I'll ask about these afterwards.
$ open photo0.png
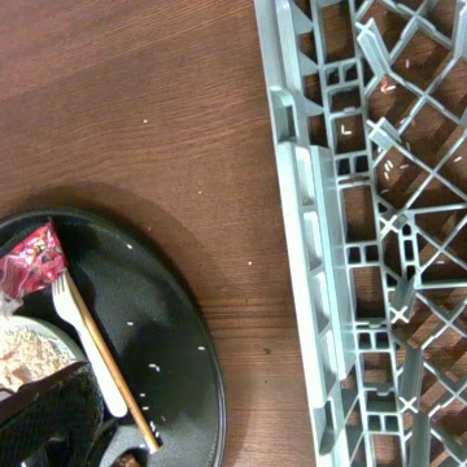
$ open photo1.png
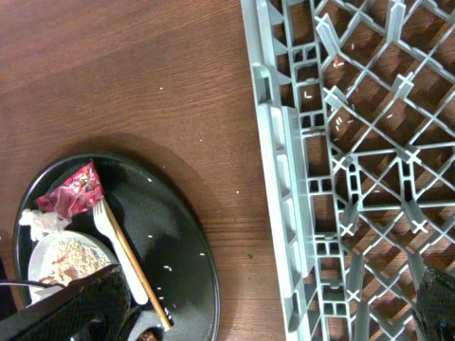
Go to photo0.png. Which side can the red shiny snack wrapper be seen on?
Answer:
Left
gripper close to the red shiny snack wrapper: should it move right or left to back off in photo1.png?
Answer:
Right
